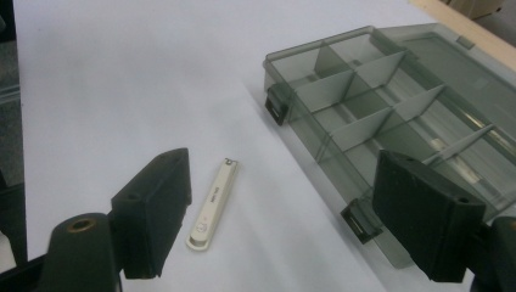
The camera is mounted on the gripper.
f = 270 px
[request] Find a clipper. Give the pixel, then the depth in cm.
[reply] (213,203), 18.7 cm
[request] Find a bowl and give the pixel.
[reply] Not in frame
